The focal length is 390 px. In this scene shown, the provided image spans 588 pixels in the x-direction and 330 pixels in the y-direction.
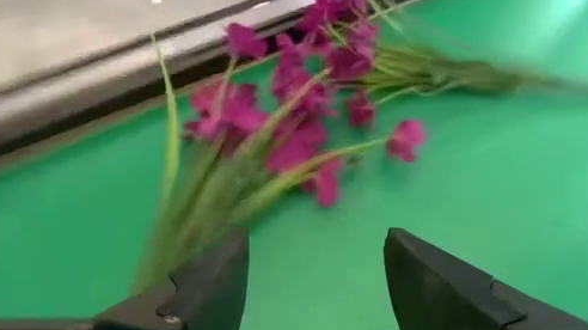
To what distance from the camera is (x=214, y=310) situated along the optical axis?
6.7 cm

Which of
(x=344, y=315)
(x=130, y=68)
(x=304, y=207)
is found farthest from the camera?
(x=130, y=68)

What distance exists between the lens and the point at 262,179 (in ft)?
0.848

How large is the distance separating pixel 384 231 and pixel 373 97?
0.120 metres

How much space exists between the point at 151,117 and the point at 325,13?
163 millimetres

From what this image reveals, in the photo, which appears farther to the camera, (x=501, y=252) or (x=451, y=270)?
(x=501, y=252)

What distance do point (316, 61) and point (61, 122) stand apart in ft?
0.659

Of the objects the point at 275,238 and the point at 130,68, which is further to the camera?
the point at 130,68

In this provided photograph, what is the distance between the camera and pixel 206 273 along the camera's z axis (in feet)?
0.243

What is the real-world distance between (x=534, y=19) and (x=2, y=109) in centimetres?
48.3

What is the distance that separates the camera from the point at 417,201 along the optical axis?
26.5cm

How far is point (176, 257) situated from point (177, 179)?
5.9cm

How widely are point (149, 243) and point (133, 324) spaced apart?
7.76 inches

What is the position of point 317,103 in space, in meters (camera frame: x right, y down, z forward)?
(0.017, -0.045, 0.288)

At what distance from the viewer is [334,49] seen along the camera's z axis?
310 mm

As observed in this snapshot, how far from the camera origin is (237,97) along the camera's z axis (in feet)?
0.980

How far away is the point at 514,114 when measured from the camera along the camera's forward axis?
0.317 m

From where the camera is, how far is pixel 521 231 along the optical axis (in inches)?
9.94

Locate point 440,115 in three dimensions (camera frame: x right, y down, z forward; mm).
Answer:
(117, -39, 314)

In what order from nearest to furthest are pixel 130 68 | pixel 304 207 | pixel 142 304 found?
pixel 142 304 < pixel 304 207 < pixel 130 68

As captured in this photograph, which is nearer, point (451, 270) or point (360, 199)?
point (451, 270)

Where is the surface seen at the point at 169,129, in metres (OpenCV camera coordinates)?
(-0.096, -0.027, 0.295)

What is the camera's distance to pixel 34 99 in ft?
0.940
